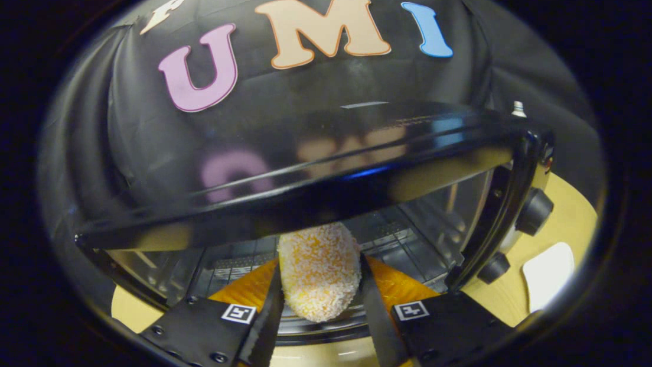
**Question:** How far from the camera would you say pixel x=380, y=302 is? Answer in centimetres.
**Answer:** 7.8 centimetres.

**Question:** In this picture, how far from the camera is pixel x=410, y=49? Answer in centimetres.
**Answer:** 41.3 centimetres.

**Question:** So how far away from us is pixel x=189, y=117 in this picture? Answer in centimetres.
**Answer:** 45.5 centimetres.

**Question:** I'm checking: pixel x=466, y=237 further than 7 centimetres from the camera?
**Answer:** Yes.

